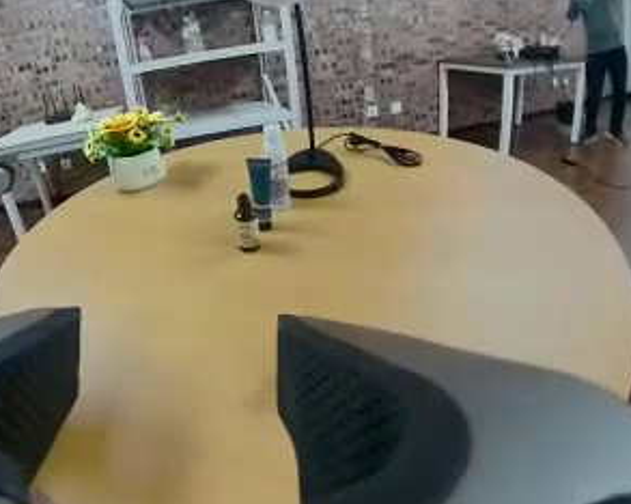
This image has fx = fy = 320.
<question>What is the depth value of the dropper bottle seen at (246, 225) in meters? Leave out the unit.</question>
<answer>0.429</answer>
<question>Give me the direct distance from point (225, 33) to the dropper bottle seen at (246, 225). Give it in meters. Leave out the unit.</question>
<answer>2.220</answer>
<question>Give me the depth of point (412, 54). Give it in meters. Leave out the unit.</question>
<answer>2.606</answer>
<question>I want to know how far point (313, 57) is from the camera. Give it in meters. Leave out the unit.</question>
<answer>2.304</answer>
<question>what's the gap in depth from point (306, 416) to point (188, 289)
Give it in meters. Leave out the unit.</question>
<answer>0.297</answer>
<question>Can you tell me which is farther away, point (225, 33) or point (147, 418)?</question>
<answer>point (225, 33)</answer>
<question>How far is point (214, 117) from where the picture was taken in meters? Leave out the unit.</question>
<answer>1.925</answer>
